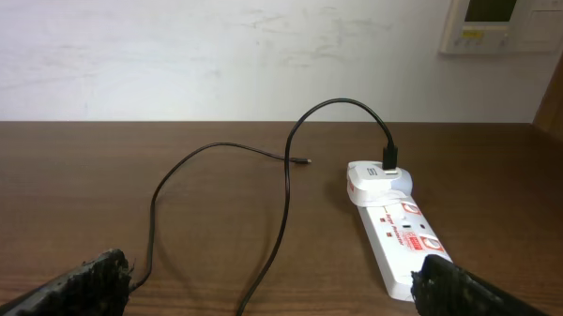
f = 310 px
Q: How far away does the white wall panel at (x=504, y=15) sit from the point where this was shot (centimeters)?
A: 52.5 centimeters
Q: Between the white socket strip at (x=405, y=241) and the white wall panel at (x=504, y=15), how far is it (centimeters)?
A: 47.3 centimeters
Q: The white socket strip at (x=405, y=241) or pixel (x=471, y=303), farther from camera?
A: the white socket strip at (x=405, y=241)
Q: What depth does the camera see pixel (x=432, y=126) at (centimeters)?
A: 62.3 centimeters
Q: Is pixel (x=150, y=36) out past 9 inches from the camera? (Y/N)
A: Y
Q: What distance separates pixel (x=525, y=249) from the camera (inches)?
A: 13.2 inches
